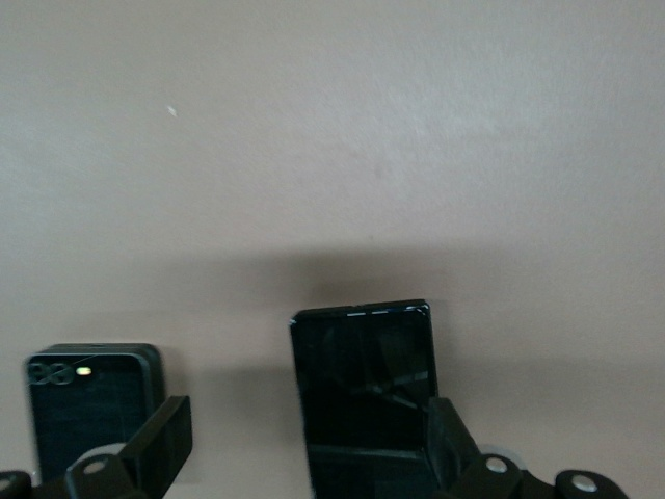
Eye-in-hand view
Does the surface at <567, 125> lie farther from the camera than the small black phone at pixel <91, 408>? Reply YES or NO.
NO

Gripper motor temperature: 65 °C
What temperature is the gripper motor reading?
65 °C

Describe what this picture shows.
Two dark phones, one short and one long, are on a plain beige surface, with black gripper fingers showing along the bottom edge.

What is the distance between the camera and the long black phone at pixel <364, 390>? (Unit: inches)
8.0

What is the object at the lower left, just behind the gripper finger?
It is a small dark phone with two round camera lenses and a light next to them.

